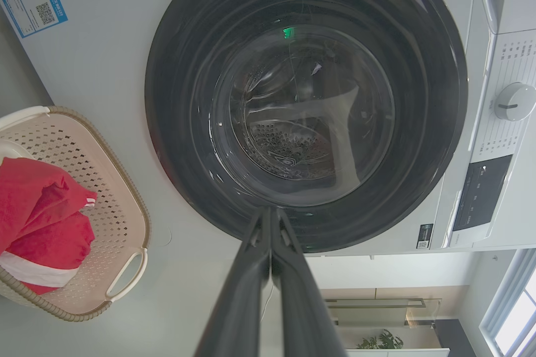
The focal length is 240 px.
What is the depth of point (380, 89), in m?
0.363
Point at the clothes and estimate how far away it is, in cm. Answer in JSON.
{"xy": [35, 208], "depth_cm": 29.7}
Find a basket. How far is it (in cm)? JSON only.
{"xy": [120, 199], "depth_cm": 44.0}
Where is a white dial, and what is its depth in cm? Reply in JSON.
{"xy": [515, 101], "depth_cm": 30.4}
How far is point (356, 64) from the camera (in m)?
0.357
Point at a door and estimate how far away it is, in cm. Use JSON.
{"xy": [180, 125], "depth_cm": 37.2}
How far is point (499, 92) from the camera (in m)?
0.310
